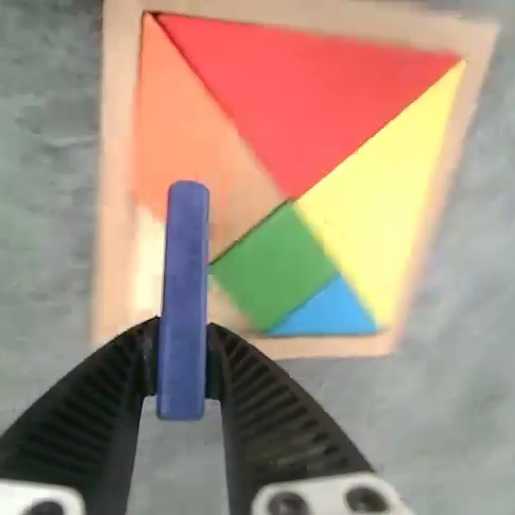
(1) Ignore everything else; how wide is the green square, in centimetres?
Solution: about 3.6 centimetres
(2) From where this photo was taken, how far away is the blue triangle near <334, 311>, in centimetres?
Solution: about 18.5 centimetres
